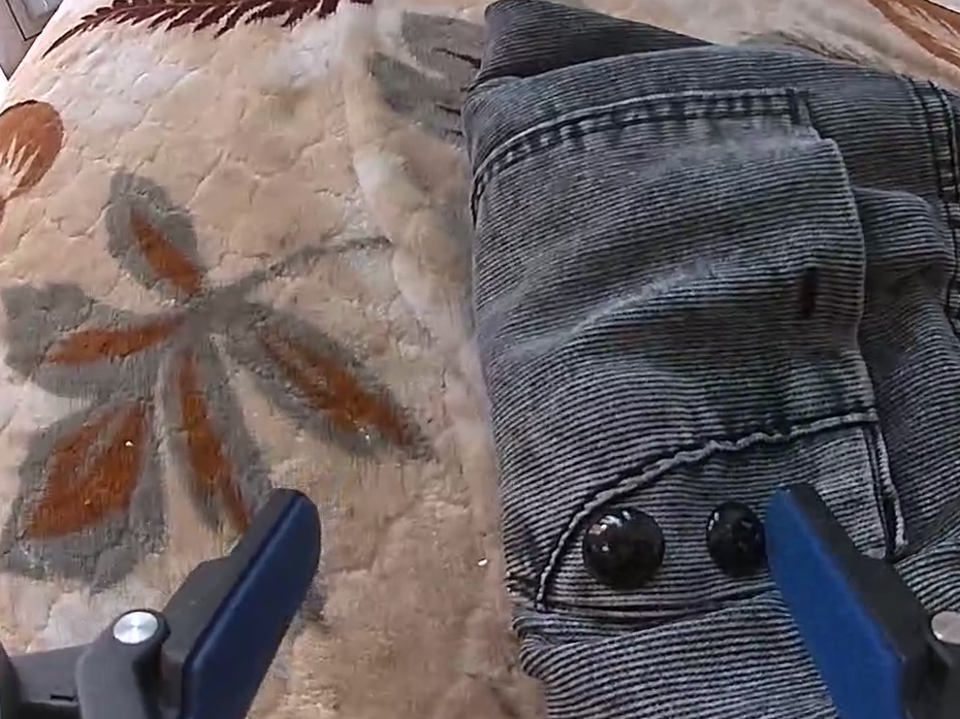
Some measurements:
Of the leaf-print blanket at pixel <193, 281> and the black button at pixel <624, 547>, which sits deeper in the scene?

The leaf-print blanket

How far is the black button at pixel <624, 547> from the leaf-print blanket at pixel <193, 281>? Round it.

15 cm

